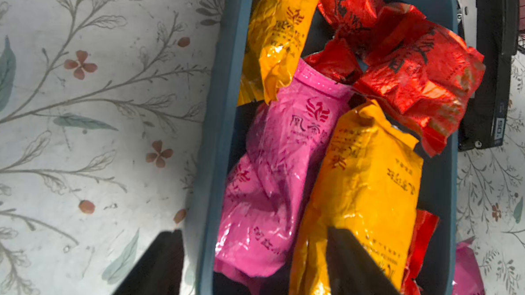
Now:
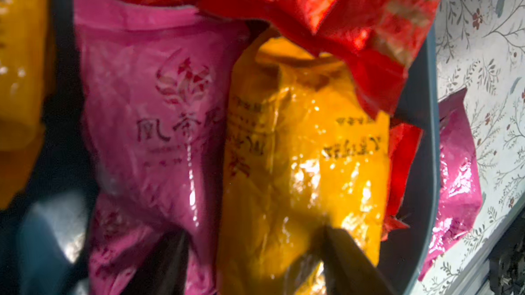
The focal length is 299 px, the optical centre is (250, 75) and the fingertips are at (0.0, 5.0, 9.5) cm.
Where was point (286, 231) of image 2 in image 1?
[360, 208]
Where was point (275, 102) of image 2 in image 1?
[369, 132]
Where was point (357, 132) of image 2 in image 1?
[403, 174]
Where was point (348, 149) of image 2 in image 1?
[397, 179]
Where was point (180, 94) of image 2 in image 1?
[314, 114]
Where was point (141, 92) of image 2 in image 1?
[299, 103]
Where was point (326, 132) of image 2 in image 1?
[390, 161]
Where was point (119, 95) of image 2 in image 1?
[289, 100]
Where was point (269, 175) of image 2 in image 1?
[358, 169]
